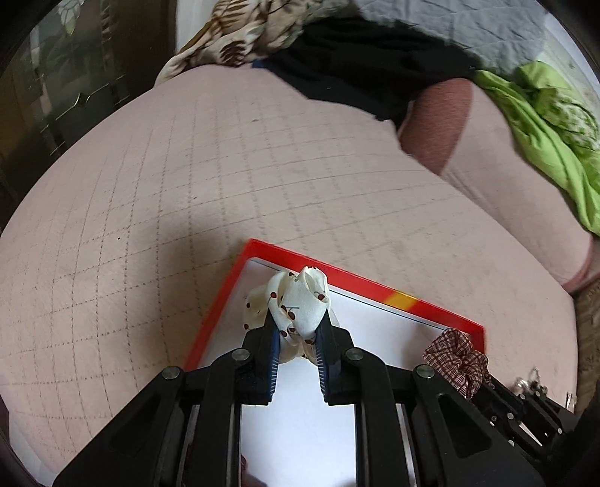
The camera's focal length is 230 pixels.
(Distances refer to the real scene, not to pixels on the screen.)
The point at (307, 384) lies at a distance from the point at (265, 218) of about 157 millimetres.
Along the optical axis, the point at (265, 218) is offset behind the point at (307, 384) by 75 millimetres.
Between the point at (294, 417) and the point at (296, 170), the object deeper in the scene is the point at (296, 170).
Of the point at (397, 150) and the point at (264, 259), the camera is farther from the point at (397, 150).
